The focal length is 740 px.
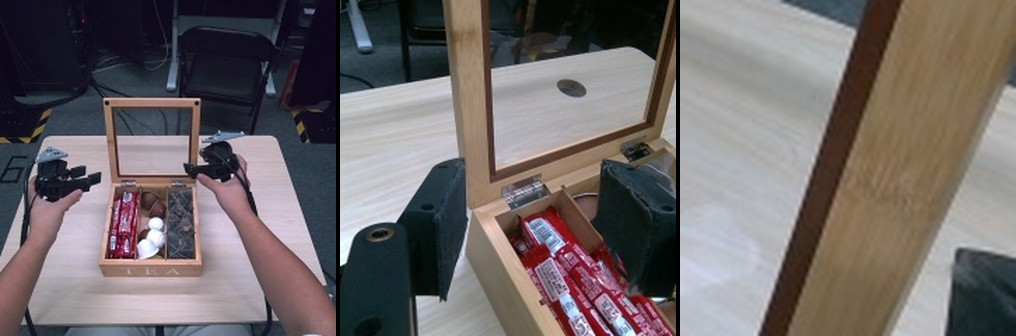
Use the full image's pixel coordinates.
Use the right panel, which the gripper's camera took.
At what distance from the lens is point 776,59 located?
148 millimetres

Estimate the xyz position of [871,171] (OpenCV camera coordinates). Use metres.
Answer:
(0.004, 0.001, 0.133)

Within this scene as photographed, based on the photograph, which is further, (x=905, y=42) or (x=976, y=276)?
(x=905, y=42)

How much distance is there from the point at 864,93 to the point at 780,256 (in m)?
0.05

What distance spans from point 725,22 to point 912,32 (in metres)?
0.04

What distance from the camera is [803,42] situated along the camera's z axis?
0.14m

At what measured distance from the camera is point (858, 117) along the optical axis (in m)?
0.13

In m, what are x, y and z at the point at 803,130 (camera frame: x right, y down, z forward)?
(-0.009, -0.007, 0.149)

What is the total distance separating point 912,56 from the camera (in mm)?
123

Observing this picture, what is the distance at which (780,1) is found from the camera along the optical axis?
0.470 feet

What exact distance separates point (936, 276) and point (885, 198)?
189 millimetres

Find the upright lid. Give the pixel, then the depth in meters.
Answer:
[912, 134], 0.128 meters

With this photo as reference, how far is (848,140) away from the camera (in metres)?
0.13

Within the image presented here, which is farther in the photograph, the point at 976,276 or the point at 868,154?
the point at 868,154

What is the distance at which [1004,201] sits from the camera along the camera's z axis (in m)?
0.35

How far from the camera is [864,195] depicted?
135 millimetres
